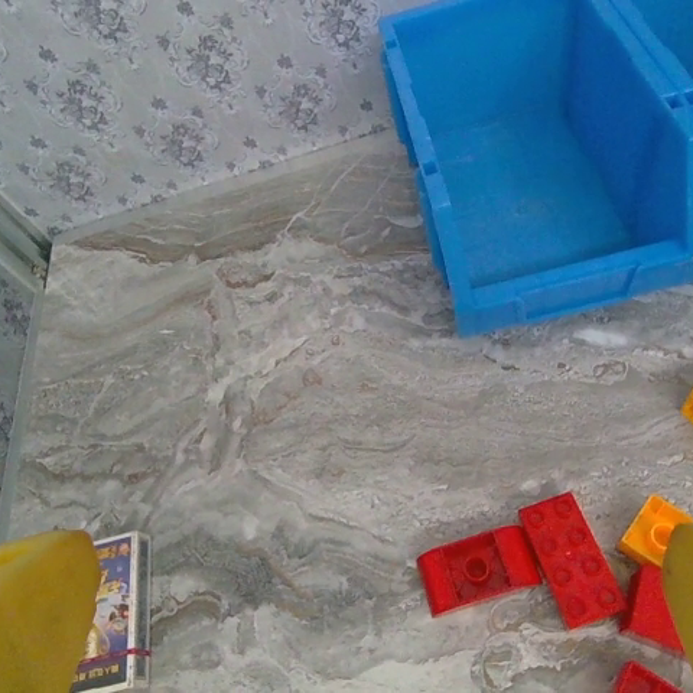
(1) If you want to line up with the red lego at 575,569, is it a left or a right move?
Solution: Looks like right.
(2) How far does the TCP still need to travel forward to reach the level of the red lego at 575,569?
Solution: It's 14.8 centimeters.
